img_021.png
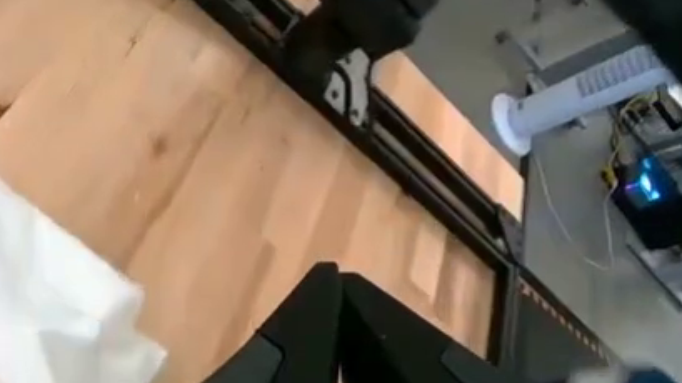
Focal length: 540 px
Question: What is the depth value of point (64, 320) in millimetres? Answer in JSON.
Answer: {"answer_mm": 254}

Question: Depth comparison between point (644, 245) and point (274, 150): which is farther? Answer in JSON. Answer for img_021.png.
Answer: {"answer": "point (644, 245)"}

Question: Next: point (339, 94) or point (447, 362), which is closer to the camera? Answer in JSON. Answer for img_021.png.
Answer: {"answer": "point (447, 362)"}

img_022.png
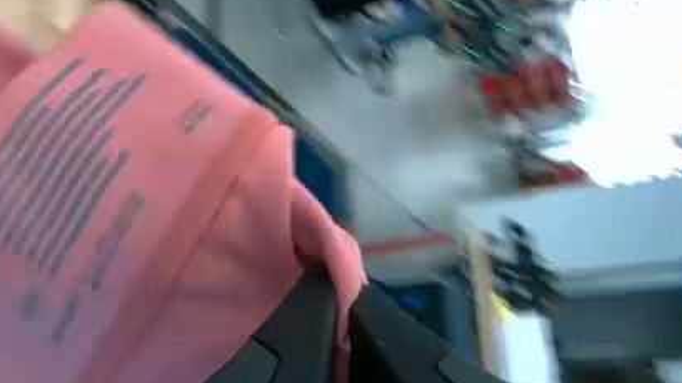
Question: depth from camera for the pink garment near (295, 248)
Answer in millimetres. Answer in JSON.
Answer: {"answer_mm": 111}

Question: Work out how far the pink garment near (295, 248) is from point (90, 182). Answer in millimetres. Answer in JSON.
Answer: {"answer_mm": 49}

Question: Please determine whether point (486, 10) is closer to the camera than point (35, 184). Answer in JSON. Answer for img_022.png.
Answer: {"answer": false}

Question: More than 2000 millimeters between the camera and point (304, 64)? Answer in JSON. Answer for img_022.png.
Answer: {"answer": true}

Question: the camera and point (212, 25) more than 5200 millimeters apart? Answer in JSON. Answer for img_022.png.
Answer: {"answer": false}

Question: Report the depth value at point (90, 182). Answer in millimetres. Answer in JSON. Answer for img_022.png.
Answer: {"answer_mm": 116}

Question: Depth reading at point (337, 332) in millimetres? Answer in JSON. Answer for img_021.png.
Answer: {"answer_mm": 85}

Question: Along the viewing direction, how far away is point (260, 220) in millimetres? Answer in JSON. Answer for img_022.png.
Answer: {"answer_mm": 111}

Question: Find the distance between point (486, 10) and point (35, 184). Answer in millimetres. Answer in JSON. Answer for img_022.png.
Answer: {"answer_mm": 3687}

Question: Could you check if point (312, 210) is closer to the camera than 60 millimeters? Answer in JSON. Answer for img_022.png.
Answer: {"answer": false}

